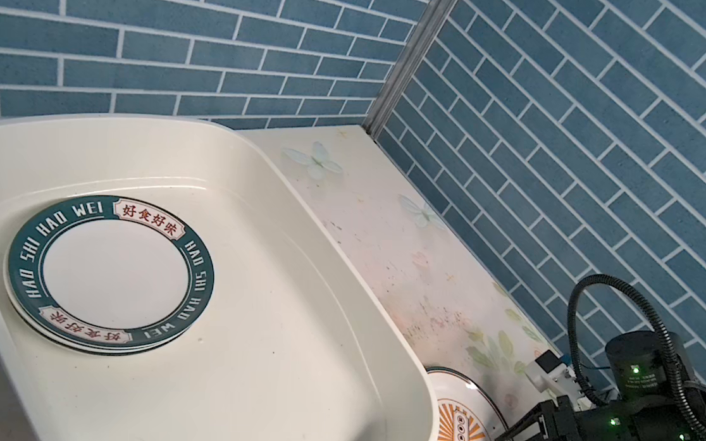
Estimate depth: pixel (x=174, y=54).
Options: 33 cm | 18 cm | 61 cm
61 cm
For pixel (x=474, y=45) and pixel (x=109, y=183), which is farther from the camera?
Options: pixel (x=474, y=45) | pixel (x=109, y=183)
pixel (x=474, y=45)
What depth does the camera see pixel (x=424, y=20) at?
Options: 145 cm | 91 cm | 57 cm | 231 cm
91 cm
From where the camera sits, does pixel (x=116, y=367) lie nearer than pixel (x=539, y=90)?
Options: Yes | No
Yes
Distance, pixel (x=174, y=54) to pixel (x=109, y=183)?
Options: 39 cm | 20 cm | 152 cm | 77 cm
20 cm
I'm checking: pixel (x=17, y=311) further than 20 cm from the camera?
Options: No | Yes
Yes
